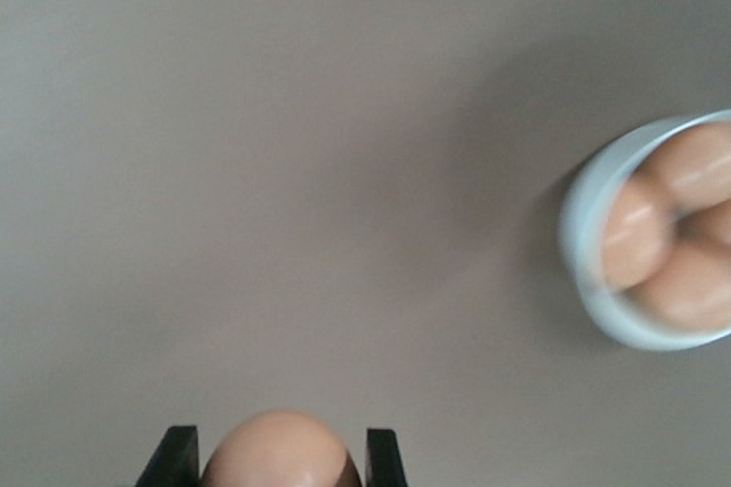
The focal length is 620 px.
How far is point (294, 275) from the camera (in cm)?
32.2
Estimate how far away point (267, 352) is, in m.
0.336
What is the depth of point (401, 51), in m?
0.289
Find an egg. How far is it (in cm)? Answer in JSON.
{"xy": [709, 162], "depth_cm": 27.7}
